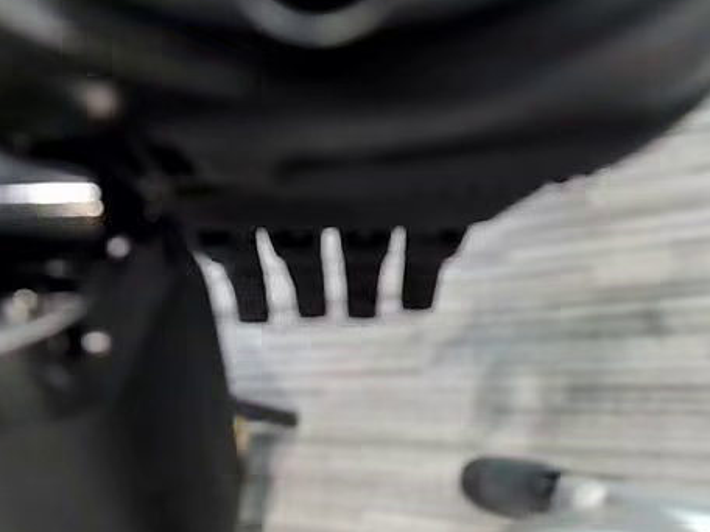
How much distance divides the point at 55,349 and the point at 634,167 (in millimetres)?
660

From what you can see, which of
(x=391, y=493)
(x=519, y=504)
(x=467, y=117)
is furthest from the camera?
(x=391, y=493)

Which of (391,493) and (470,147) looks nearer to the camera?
(470,147)

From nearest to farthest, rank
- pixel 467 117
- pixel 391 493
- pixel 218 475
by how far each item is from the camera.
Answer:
pixel 467 117, pixel 218 475, pixel 391 493

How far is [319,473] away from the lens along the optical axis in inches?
24.92

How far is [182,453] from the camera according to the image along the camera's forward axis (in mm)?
79

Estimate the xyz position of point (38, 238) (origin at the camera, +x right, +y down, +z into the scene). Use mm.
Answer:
(-45, -4, 68)

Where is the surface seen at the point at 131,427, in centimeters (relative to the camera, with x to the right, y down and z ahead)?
(-3.4, 2.4, 6.9)

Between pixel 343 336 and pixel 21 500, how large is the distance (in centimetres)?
62.6

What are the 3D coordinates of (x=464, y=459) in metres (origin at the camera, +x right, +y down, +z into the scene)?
(0.134, 0.238, 0.554)

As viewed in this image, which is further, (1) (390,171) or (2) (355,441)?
(2) (355,441)

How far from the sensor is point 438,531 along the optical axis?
1.767 ft

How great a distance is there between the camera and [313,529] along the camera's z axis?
0.61m

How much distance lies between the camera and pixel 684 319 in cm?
50.7

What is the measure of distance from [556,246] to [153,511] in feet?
1.95

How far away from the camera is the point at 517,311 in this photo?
58.6cm

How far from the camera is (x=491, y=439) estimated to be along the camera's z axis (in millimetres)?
548

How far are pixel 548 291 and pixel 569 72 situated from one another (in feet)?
1.87

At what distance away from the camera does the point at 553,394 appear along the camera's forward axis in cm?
53.5

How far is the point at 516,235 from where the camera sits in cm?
62.2

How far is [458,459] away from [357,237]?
535 mm

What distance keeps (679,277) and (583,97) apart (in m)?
0.57

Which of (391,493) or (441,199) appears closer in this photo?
(441,199)
